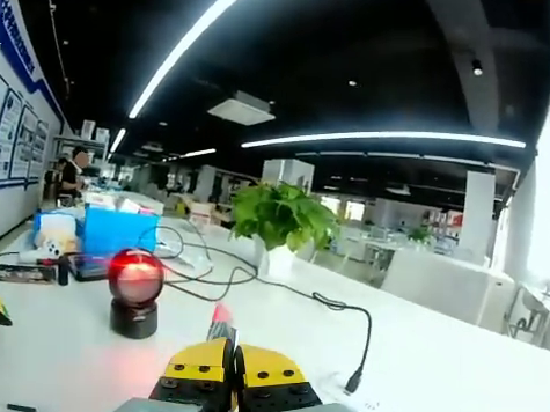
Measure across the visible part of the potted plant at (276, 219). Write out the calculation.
Actual size ~ 24.7 cm
Edge pixels: (250, 187), (300, 248)
Size in the image = sqrt((300 - 250)**2 + (248 - 187)**2) = 79 px
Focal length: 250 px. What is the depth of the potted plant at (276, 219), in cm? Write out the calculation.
Depth = focal length * actual size / size in the image = 250 * 24.7 / 79 = 78.2 cm
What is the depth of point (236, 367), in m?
0.096
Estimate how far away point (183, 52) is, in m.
2.269
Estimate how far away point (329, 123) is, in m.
3.853
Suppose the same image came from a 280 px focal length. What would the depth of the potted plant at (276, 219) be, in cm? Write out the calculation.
Depth = focal length * actual size / size in the image = 280 * 24.7 / 79 = 87.5 cm
